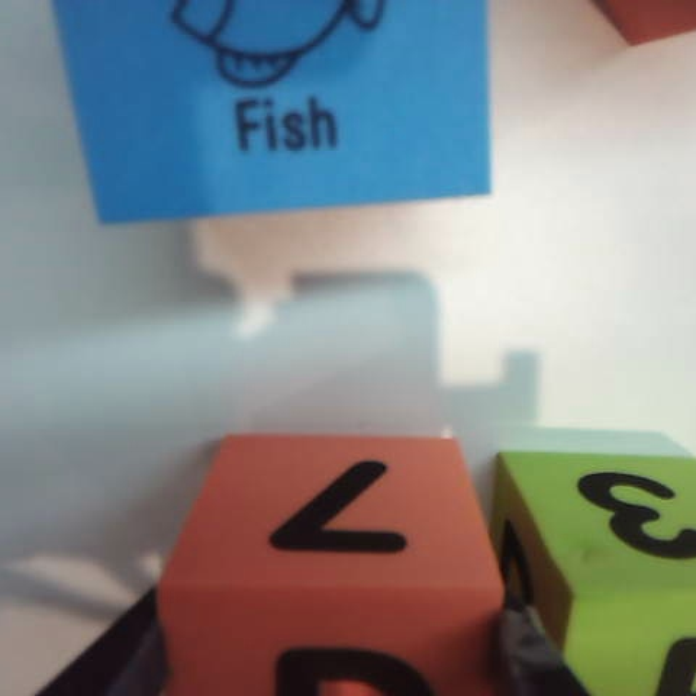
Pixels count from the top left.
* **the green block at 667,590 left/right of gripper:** right
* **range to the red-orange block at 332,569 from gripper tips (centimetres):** 0.8
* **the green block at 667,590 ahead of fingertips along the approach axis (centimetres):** 1.3
